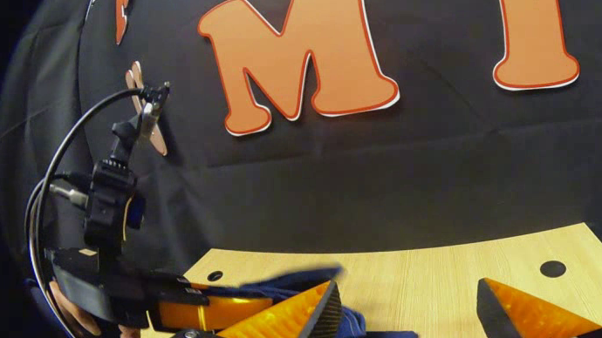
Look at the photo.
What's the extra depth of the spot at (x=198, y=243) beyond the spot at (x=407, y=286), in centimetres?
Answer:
43.0
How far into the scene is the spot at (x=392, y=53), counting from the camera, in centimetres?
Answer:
37.6
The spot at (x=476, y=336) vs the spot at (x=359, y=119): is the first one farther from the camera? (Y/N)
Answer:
N
